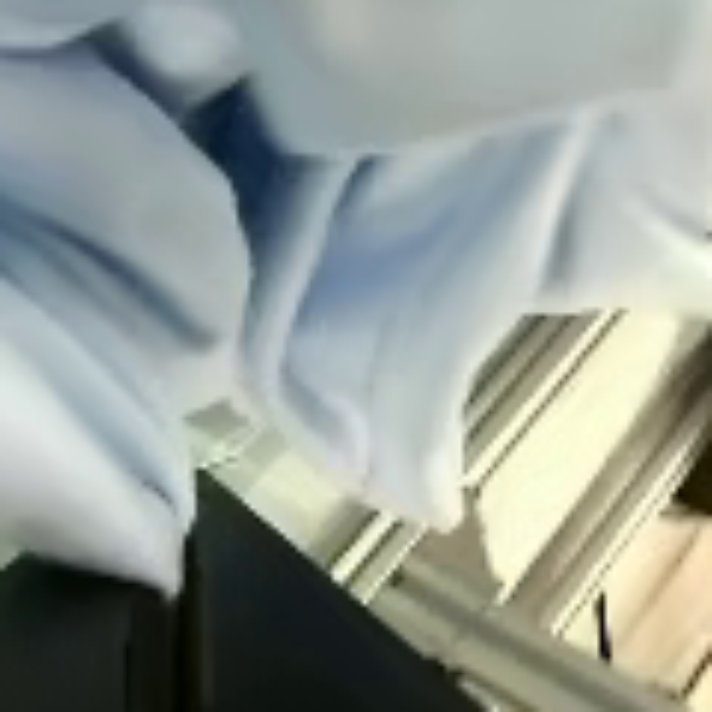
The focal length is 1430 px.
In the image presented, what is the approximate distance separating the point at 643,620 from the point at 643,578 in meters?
0.035

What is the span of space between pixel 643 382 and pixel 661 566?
0.156 meters

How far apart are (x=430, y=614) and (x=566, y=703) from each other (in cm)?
4.3

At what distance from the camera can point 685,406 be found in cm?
58.7

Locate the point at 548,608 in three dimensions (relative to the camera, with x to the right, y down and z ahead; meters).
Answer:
(0.070, 0.092, 0.537)

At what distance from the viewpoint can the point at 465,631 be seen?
39.8cm

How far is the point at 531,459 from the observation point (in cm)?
47.5

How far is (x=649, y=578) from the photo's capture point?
664 millimetres

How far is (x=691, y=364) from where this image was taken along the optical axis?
58.1 centimetres

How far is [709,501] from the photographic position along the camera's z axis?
2.011 feet

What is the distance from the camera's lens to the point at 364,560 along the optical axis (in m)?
0.408

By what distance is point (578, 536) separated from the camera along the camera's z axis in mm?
542

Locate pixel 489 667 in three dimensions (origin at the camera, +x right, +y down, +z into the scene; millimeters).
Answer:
(35, 84, 394)

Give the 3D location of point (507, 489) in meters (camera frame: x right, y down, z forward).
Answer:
(0.048, 0.042, 0.466)

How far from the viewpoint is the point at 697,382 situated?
589 millimetres
